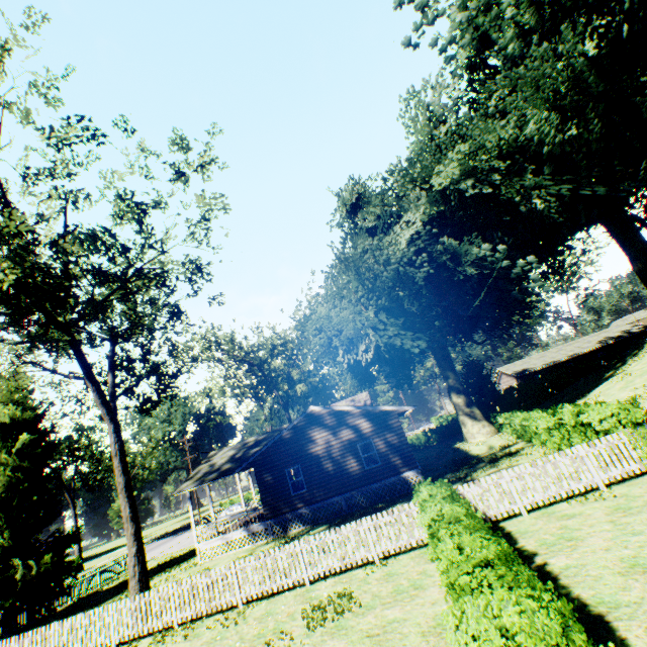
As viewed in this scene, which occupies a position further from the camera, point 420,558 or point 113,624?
point 113,624

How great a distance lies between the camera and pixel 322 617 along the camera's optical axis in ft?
28.1

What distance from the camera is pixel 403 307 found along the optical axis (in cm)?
2538

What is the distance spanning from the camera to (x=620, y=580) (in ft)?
19.9

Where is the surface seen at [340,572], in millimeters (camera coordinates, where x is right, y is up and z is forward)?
(570, -8510, 11047)

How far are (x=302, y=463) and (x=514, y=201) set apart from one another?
23.2 metres

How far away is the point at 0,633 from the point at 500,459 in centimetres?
3117

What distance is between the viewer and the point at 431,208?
70.7 ft

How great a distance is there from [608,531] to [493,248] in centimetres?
1978

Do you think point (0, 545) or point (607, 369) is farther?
point (607, 369)

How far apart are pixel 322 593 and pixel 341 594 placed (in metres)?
0.82

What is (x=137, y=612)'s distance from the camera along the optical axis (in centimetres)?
1176

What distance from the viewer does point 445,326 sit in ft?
78.8

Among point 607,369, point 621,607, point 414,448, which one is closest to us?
point 621,607

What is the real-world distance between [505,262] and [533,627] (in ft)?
67.3

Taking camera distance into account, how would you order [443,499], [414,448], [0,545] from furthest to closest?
[414,448] → [0,545] → [443,499]

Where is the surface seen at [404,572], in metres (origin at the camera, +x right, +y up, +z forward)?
(2.38, -7.28, 9.45)

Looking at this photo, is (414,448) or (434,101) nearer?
(434,101)

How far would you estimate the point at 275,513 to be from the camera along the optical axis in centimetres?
2055

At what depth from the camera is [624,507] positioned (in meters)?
8.63

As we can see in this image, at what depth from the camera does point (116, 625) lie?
1177 centimetres

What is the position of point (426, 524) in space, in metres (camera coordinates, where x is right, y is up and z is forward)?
(2.40, -4.69, 7.56)

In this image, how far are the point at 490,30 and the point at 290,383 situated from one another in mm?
37779
